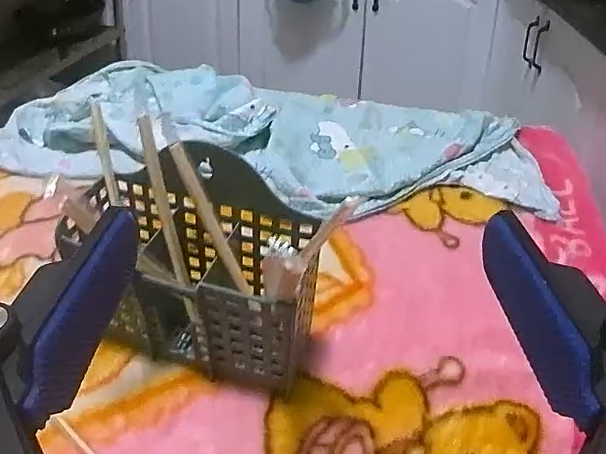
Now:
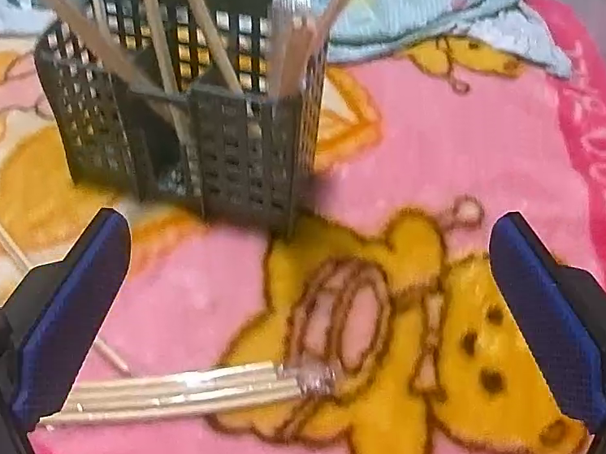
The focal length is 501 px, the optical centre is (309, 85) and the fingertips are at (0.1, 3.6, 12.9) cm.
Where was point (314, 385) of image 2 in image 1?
out of view
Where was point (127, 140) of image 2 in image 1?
[140, 311]
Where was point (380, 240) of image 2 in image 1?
[369, 400]
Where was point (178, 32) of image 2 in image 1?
[185, 216]
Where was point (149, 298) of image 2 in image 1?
[164, 450]
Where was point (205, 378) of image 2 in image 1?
out of view
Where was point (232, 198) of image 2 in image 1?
[237, 365]
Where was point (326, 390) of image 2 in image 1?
out of view
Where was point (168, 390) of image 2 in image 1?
out of view
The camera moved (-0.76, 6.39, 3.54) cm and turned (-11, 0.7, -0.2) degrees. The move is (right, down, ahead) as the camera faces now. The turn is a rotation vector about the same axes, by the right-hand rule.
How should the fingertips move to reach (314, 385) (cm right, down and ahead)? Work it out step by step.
In image 1: out of view, so can't triangulate
Depth ≈ 22.4 cm
Right of the camera ≈ 0.3 cm
Down from the camera ≈ 15.4 cm
From the fingertips = (right, down, depth) - fingertips = (0.3, 15.4, 22.4) - (0.1, 3.6, 12.9) = (0.2, 11.8, 9.5) cm
Between the fingers? no
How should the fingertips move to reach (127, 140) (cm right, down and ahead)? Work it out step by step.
In image 1: (140, 311)
Lens distortion: too large to triangulate
Depth ≈ 30.0 cm
Right of the camera ≈ -11.5 cm
Down from the camera ≈ 3.4 cm
From the fingertips = (right, down, depth) - fingertips = (-11.5, 3.4, 30.0) - (0.1, 3.6, 12.9) = (-11.6, -0.2, 17.1) cm
Between the fingers? no
